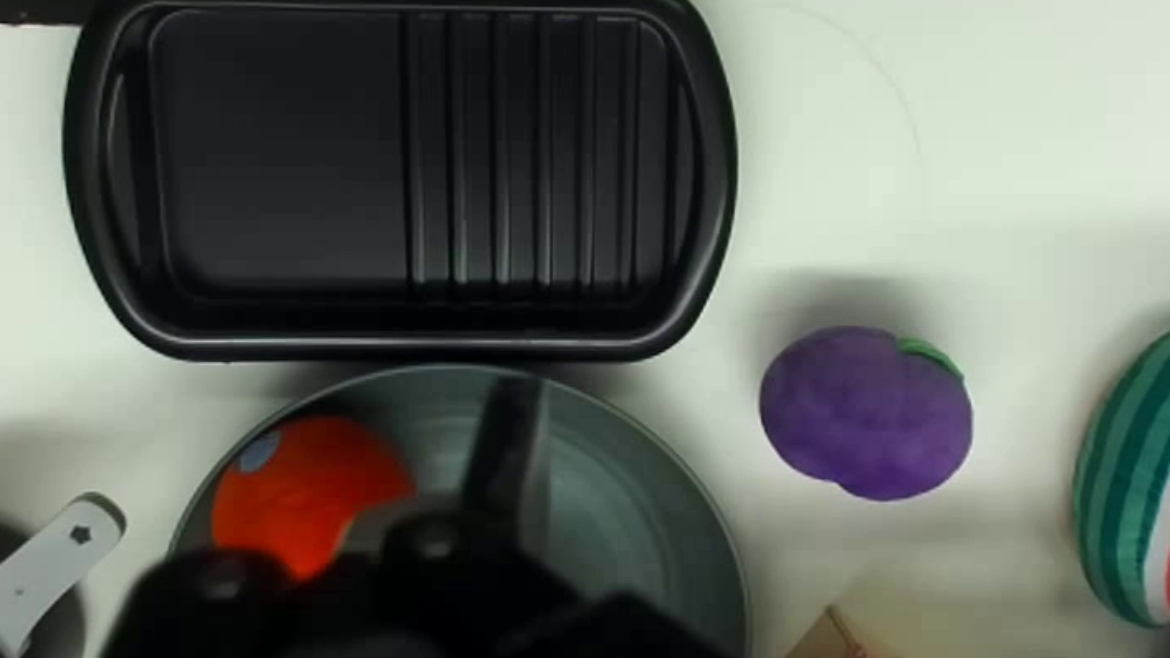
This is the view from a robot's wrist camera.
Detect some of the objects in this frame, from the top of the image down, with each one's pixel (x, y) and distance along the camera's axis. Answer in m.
1. purple plush toy: [874, 414]; 0.468 m
2. orange ball: [292, 495]; 0.457 m

